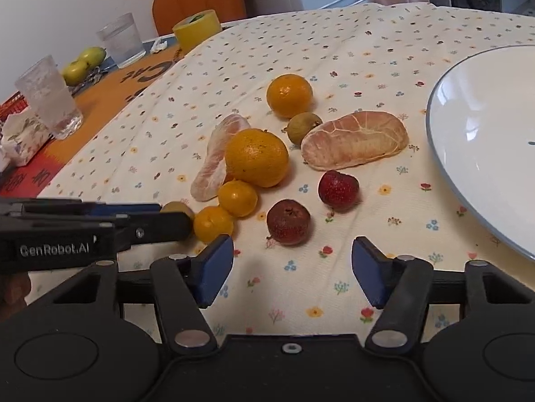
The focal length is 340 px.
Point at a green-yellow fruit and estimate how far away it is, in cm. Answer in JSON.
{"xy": [303, 123], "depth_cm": 24.3}
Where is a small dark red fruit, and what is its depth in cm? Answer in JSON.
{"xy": [288, 218], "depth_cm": 18.3}
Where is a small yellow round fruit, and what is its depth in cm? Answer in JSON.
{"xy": [238, 196], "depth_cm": 21.2}
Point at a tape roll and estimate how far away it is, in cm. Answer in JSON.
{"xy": [195, 29], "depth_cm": 50.4}
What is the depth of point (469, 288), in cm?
7.1
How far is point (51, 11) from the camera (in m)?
0.909
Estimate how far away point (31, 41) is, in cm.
90.2
